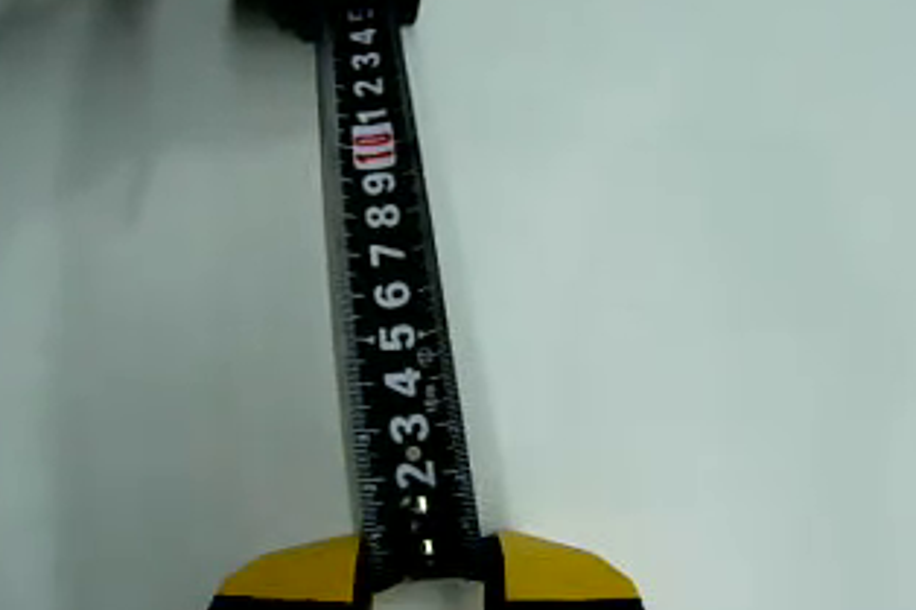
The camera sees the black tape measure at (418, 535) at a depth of 4 inches.
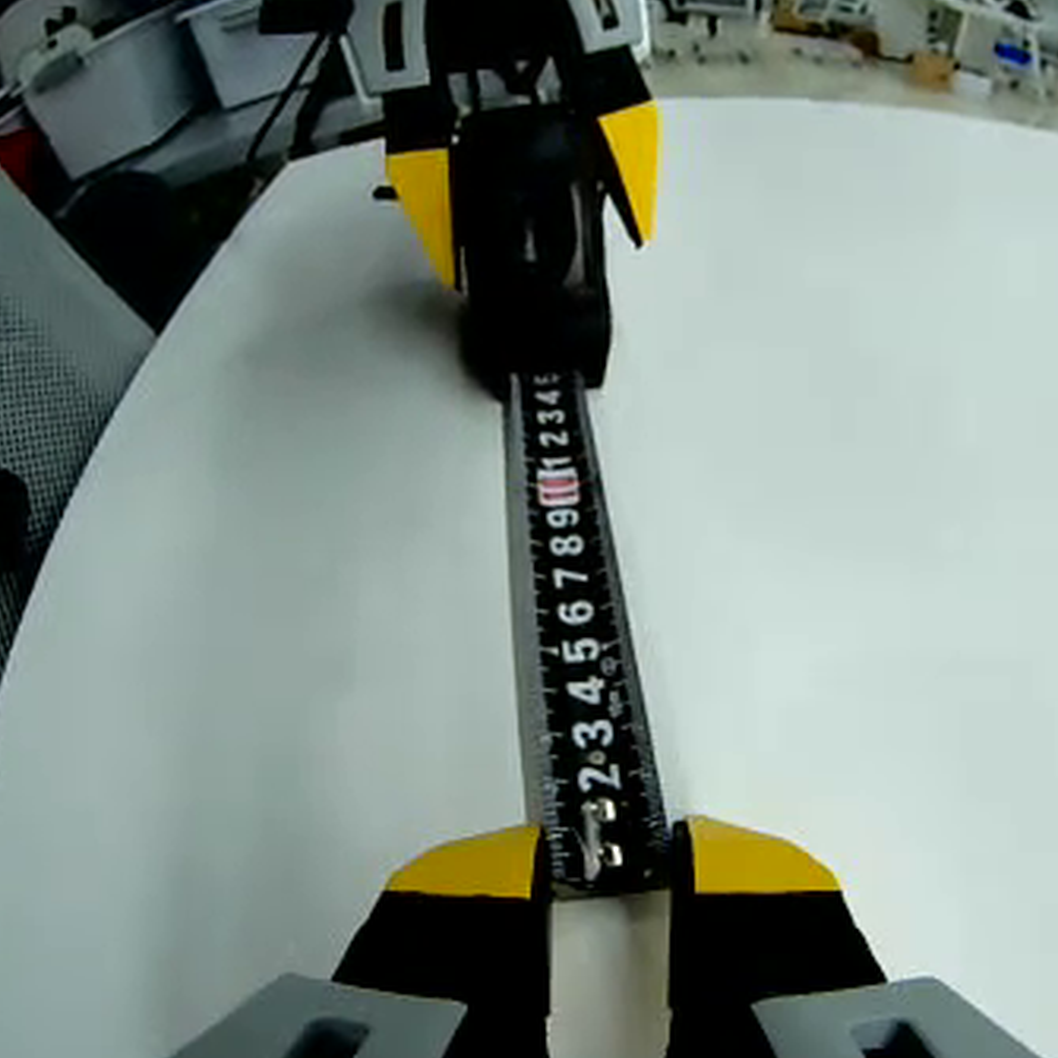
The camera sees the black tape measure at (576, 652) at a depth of 6 inches.
